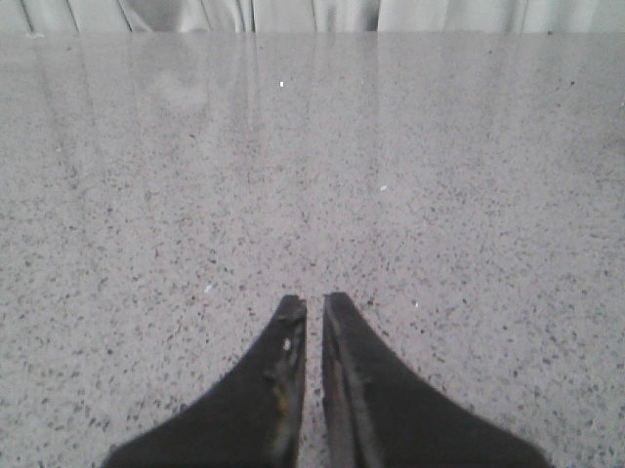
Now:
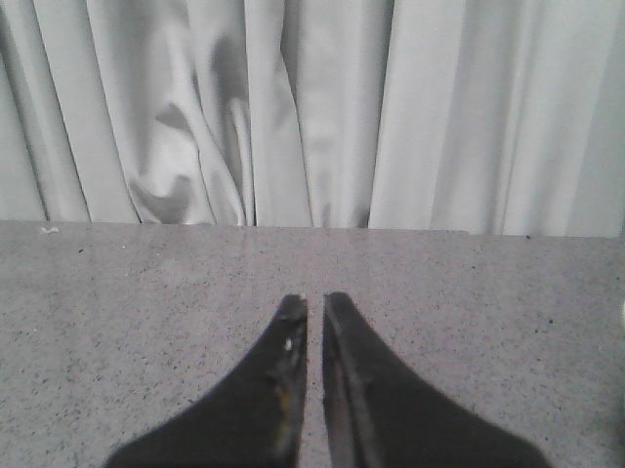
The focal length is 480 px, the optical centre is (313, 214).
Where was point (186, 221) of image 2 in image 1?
[178, 28]
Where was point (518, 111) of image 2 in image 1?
out of view
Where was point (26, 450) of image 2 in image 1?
[21, 167]
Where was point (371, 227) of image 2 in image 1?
[381, 31]
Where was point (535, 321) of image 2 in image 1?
[557, 82]
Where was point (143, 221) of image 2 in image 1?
[132, 29]
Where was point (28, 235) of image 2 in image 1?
[13, 40]
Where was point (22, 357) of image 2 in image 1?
[13, 113]
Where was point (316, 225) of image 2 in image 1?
[321, 28]
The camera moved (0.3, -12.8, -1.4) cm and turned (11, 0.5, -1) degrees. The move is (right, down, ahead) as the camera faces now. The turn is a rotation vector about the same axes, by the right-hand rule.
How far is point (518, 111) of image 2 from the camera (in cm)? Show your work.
In image 1: out of view, so can't triangulate
Estimated depth ≈ 60.4 cm
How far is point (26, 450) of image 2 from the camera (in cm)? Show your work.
In image 1: (21, 167)
Lens distortion: small
With the camera's turn undone = (21, 167) rotated by (-11, -0.5, 1) degrees = (16, 254)
Disparity in y = 254 - 450 = -196 px
Pixels from centre = 254 - 214 = 40 px
Depth = (focal length * move down - pixels from centre * move ahead) / disparity = (480 * (-12.8) - 40 * (-1.4)) / (-196) = (-6144 - (-56)) / (-196) = -6088 / (-196) = 31.1 cm
